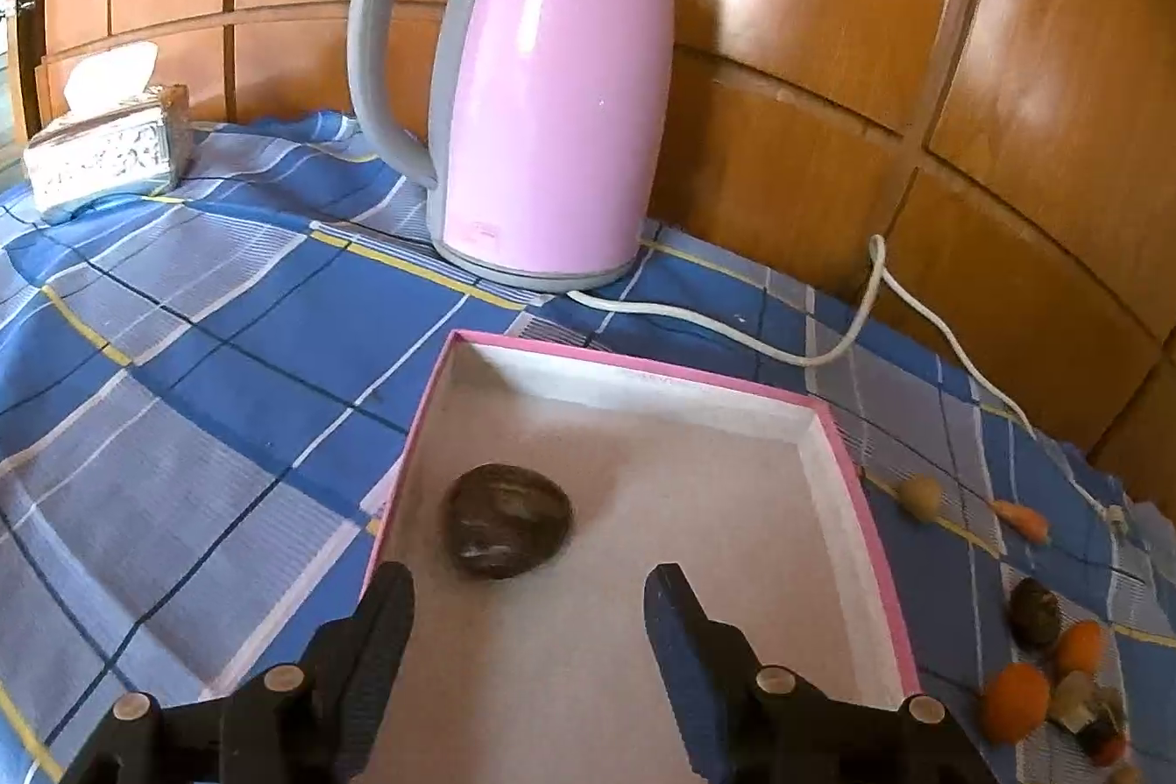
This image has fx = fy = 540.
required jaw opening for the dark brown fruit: 45 millimetres
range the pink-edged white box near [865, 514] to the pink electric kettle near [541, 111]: 248 millimetres
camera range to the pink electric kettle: 245 millimetres
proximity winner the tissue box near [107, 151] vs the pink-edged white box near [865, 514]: the pink-edged white box
